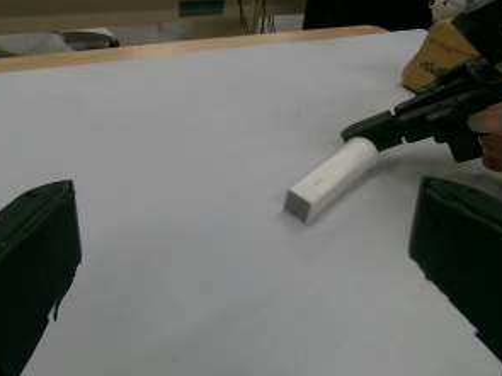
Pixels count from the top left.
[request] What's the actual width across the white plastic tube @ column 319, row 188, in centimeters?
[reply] 2.2
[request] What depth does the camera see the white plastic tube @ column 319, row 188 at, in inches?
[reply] 9.5
